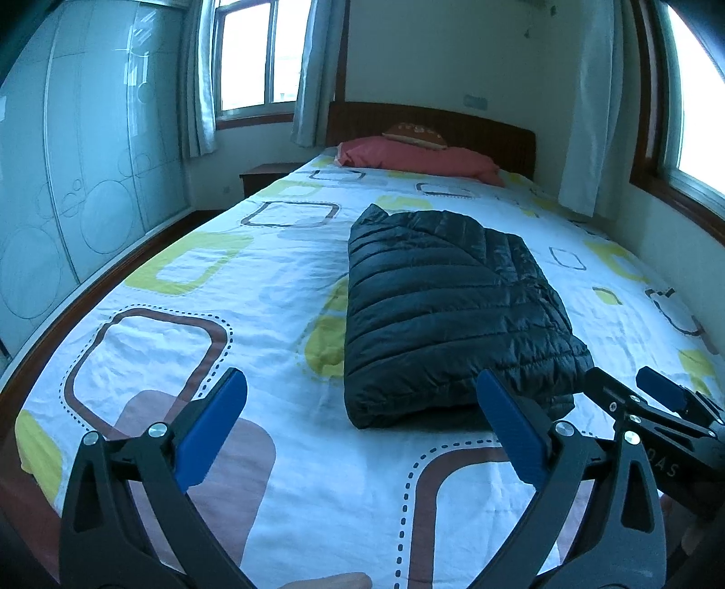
black quilted puffer jacket (x, y):
x=449, y=308
patterned bedsheet pixel:
x=254, y=290
distance from camera to the point at x=423, y=92:
143.7 centimeters
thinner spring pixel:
thinner spring not visible
